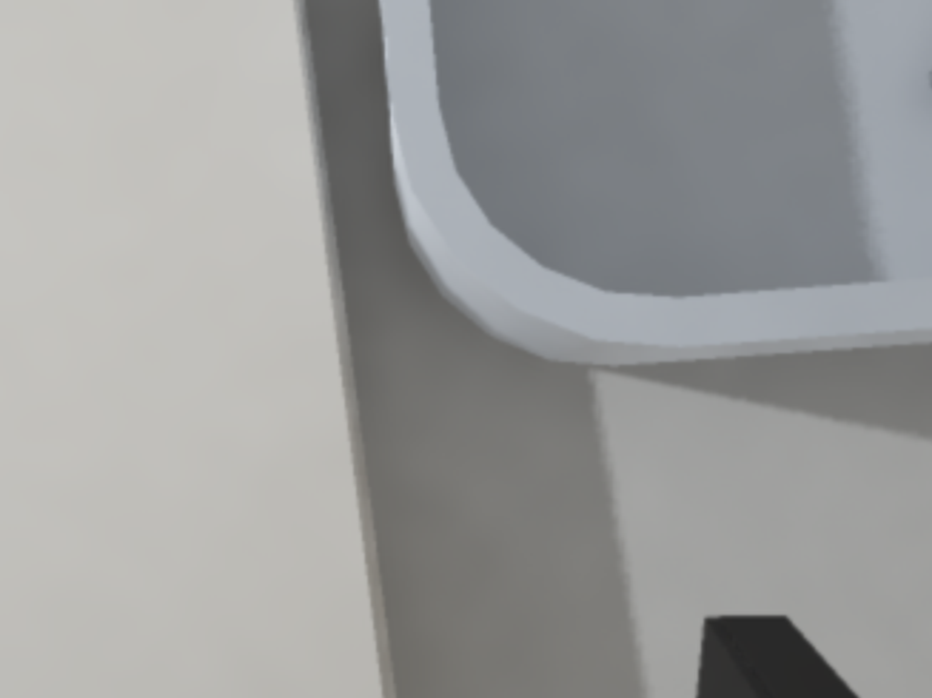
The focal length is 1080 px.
1. How far apart are the fingertips and the point at (115,192)?
approximately 87 millimetres
2. left or right for the point at (98,602)
left
3. My fingers vs the point at (733,374): how far apart, left to right?
74 millimetres to the right
4. Give the up/down error between the gripper's forward axis and the point at (733,374), measured in the wrist camera view.
3 millimetres up
5. how far ahead along the gripper direction is the point at (733,374)
approximately 77 millimetres
